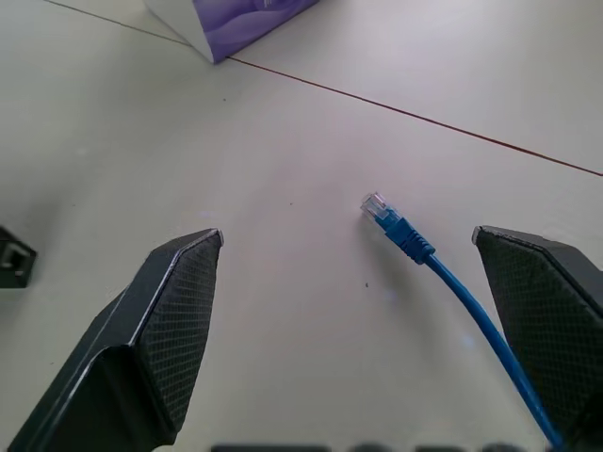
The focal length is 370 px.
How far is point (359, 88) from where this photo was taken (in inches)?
9.35

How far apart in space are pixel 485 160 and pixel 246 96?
15.0cm

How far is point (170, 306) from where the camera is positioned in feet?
0.222

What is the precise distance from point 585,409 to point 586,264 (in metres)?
0.025

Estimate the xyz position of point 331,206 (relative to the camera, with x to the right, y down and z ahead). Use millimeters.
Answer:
(17, -9, 185)

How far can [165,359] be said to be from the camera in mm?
64

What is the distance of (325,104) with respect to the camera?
0.230 metres

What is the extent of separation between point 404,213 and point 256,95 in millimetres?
129

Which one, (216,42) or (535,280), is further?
(216,42)

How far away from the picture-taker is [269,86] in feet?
0.809

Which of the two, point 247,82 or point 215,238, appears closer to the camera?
point 215,238

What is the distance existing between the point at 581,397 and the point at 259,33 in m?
0.288

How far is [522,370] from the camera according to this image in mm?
78

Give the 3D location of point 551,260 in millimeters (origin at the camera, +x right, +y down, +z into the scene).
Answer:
(49, 7, 71)

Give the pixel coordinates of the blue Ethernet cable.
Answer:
[451, 283]

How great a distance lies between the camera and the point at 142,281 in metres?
0.069

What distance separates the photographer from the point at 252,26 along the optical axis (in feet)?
0.889
